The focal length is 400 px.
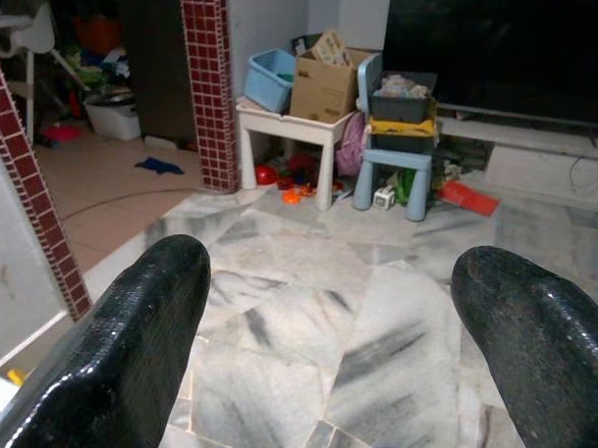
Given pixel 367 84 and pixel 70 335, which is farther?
pixel 367 84

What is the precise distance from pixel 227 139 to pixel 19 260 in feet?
3.258

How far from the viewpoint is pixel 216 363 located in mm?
1107

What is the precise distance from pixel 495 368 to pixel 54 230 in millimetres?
1167

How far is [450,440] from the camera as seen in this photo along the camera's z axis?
94.1cm

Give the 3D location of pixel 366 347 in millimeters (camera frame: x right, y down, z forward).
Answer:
(201, 366, 1165)

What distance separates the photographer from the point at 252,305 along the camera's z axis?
129.5cm

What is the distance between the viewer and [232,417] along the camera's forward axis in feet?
3.209

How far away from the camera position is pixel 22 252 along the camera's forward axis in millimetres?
988

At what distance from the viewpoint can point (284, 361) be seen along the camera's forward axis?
1.118 m

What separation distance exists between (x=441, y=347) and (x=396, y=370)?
0.571 feet

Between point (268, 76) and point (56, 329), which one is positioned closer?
point (56, 329)

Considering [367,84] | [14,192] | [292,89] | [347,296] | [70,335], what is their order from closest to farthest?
[70,335] < [14,192] < [347,296] < [367,84] < [292,89]

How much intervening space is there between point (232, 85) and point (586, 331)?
1.806 m

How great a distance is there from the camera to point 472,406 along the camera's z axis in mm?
1016

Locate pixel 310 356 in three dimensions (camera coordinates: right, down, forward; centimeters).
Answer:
(3.5, 38.1, 113.3)

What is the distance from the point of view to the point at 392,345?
117.5 cm

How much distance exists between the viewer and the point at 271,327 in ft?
3.991

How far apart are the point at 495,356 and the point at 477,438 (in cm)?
107.1

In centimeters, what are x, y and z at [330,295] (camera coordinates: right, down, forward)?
(10.8, 24.4, 134.4)

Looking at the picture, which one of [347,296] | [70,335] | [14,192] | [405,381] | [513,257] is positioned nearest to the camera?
[70,335]

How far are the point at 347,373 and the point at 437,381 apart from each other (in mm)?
247

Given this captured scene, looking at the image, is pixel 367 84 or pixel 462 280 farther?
pixel 367 84
